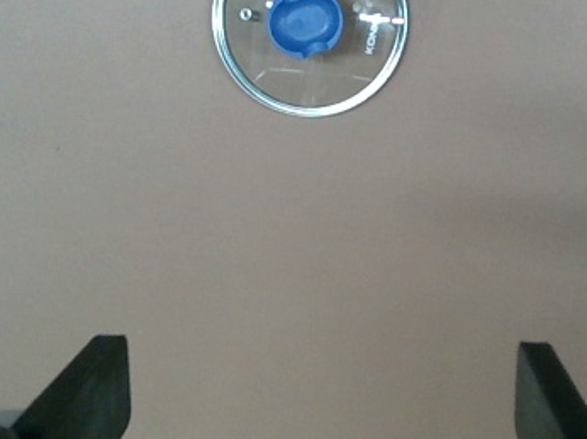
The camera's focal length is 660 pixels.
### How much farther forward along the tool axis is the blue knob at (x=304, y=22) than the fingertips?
15.2 inches

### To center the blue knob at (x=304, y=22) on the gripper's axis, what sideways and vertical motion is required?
Left 1.6 inches, up 4.6 inches

